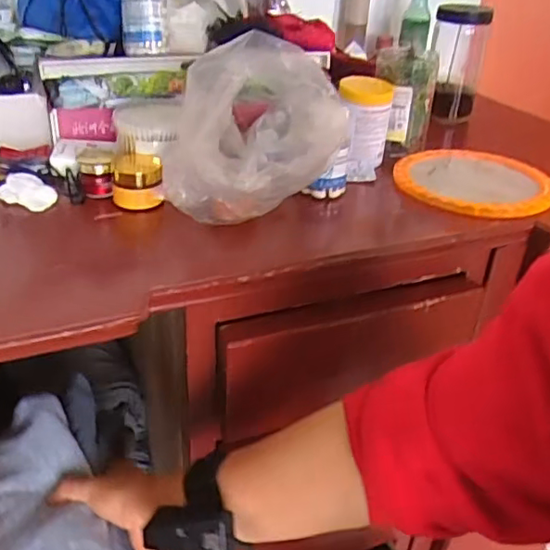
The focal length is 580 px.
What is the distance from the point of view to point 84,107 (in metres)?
0.66

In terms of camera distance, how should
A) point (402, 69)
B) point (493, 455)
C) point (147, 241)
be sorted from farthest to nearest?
point (402, 69) → point (147, 241) → point (493, 455)

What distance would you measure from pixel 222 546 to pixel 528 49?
36.41 inches

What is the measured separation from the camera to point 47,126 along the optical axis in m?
0.70

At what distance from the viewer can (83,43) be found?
0.69 meters

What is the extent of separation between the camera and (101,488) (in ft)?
1.73

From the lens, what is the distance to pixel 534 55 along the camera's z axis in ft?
3.30

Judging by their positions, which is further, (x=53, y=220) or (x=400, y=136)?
(x=400, y=136)

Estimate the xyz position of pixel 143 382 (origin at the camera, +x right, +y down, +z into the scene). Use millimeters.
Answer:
(-211, 172, 931)

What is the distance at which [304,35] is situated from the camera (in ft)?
2.44

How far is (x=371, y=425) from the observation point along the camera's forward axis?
393 millimetres

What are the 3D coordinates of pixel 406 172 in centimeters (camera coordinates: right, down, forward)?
(16.3, -12.8, 72.2)

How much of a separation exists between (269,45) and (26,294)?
0.42 meters

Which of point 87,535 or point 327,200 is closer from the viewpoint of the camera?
point 87,535

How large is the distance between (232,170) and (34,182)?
0.23 meters

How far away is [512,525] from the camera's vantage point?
339mm

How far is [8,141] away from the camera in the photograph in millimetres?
691

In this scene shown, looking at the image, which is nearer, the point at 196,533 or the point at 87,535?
the point at 196,533

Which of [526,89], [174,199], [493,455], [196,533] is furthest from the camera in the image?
[526,89]

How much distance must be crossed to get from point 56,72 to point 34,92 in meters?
0.05

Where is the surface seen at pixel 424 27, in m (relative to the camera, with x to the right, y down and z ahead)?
(0.249, -0.414, 0.963)

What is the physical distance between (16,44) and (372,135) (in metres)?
0.48

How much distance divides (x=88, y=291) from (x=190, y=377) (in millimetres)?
210
